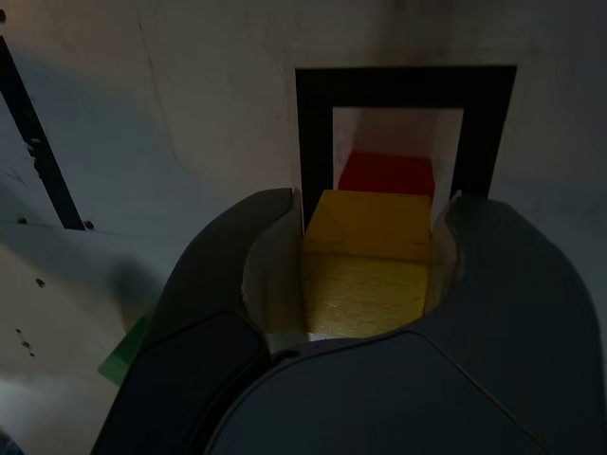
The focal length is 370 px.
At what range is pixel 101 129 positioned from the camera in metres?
0.224

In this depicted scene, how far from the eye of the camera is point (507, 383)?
0.056 meters

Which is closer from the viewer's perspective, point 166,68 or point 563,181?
point 563,181

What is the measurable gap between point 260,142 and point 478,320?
0.160 meters

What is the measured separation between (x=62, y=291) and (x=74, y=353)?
9.1cm

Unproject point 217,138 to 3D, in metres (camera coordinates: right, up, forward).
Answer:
(-0.047, 0.050, 0.208)

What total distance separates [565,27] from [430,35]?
0.166 feet

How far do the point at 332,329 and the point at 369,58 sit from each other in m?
0.121

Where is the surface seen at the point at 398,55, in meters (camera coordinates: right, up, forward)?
(0.044, 0.077, 0.164)

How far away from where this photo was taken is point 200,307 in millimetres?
78

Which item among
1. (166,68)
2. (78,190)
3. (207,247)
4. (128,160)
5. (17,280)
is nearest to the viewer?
(207,247)

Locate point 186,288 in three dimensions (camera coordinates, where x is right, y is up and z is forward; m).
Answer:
(-0.026, -0.014, 0.083)

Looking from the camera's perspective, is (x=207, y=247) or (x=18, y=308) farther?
(x=18, y=308)

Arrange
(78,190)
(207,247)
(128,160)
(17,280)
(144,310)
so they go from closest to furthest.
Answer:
(207,247) < (128,160) < (78,190) < (144,310) < (17,280)

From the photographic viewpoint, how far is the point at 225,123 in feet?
0.661

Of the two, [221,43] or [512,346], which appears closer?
[512,346]

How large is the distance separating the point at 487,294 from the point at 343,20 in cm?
14.0

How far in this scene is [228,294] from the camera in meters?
0.080

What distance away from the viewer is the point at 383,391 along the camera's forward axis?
0.057 metres

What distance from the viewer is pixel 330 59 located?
17.2 centimetres

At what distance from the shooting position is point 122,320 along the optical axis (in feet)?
1.060

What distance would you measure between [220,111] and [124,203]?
10.3cm

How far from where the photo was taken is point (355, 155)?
191mm
